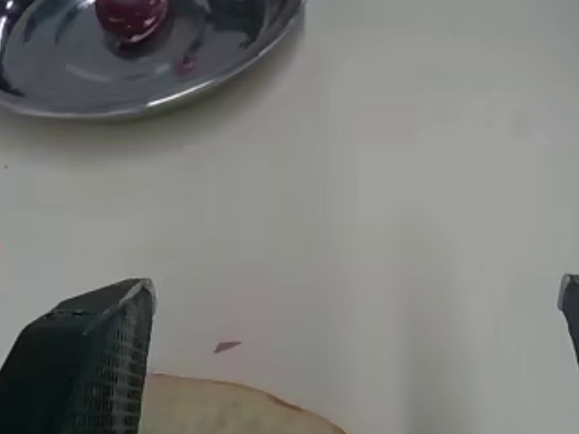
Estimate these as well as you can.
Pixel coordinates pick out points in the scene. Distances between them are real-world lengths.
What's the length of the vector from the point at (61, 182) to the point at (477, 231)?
13 cm
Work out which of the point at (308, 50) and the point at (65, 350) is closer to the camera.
the point at (65, 350)
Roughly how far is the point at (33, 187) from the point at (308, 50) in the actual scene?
11 cm
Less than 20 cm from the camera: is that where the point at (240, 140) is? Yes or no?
no
